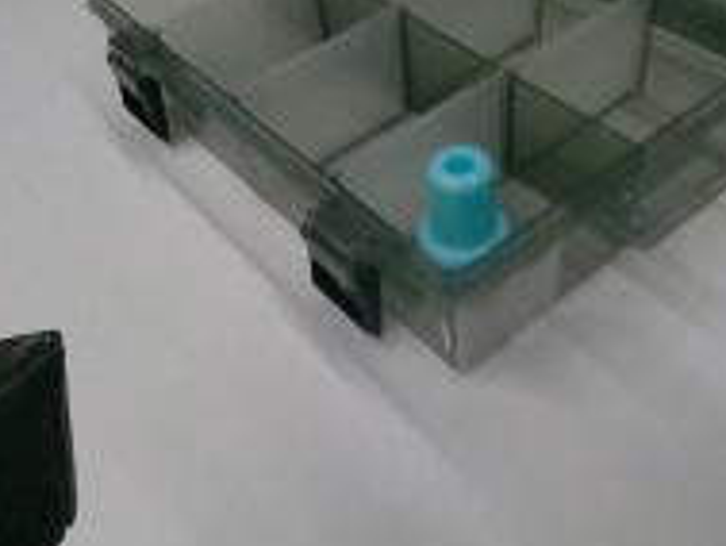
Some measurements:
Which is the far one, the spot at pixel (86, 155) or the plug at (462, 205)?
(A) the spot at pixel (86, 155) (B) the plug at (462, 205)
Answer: A
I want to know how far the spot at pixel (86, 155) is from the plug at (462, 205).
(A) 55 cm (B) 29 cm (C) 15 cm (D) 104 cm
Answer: C
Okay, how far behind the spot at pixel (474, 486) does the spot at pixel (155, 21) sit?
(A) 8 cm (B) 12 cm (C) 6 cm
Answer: B
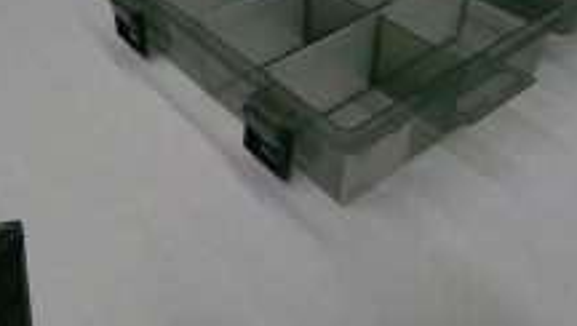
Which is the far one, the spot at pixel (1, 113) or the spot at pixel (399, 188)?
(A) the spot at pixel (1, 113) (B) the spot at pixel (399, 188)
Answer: A
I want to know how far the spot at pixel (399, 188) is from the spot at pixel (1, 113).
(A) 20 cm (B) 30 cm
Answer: A
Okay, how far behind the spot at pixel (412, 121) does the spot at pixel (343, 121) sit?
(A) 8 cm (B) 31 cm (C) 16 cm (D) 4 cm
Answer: D
